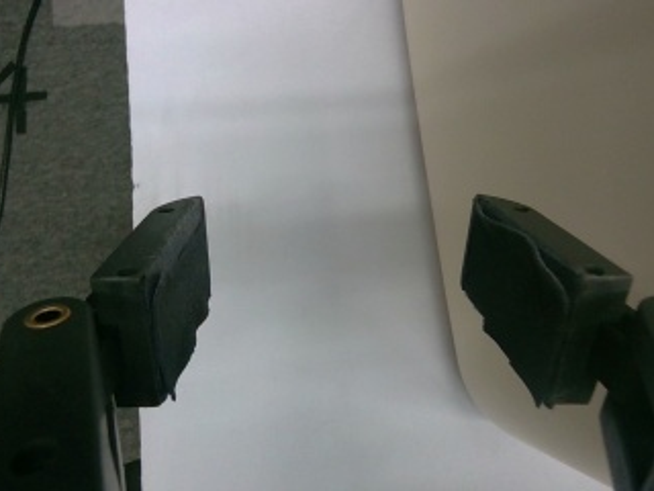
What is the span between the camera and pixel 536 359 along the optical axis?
8.4 cm

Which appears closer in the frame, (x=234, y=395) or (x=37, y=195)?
(x=234, y=395)

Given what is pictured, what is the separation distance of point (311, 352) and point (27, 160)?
0.88 meters

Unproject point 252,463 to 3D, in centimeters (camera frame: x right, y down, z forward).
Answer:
(-3.0, 8.7, 17.6)

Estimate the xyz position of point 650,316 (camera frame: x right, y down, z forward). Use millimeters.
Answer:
(51, 11, 72)

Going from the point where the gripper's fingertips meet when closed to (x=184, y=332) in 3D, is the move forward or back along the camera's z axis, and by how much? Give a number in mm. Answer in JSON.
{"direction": "back", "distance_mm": 25}

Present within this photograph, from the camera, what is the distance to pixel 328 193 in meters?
0.20

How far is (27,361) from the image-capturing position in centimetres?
6.1

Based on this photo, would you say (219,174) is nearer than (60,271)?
Yes

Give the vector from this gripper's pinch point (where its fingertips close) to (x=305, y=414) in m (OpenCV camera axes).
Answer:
(-0.013, 0.062, 0.069)

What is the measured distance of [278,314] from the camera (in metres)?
0.19

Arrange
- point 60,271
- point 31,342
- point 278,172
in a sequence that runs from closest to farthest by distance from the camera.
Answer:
point 31,342
point 278,172
point 60,271

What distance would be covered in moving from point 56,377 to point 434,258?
16.8 cm

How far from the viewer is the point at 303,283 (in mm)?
193

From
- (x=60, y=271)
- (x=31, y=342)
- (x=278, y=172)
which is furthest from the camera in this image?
(x=60, y=271)

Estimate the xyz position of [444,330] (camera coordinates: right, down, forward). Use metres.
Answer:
(0.051, 0.037, 0.197)

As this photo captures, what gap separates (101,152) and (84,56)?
8.38 inches

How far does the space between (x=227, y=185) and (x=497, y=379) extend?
137 mm

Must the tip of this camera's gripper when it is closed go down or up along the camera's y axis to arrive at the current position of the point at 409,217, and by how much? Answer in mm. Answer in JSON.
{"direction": "up", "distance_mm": 20}

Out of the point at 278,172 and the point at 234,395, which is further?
the point at 278,172

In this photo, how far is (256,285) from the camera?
0.623 ft

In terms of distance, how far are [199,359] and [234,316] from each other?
0.073 ft

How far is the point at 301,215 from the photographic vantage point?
198 millimetres

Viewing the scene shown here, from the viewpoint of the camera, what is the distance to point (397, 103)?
215mm

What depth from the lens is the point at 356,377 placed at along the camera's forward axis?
0.19m

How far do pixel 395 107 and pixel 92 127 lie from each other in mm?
822

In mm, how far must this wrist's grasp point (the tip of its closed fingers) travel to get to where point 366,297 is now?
84
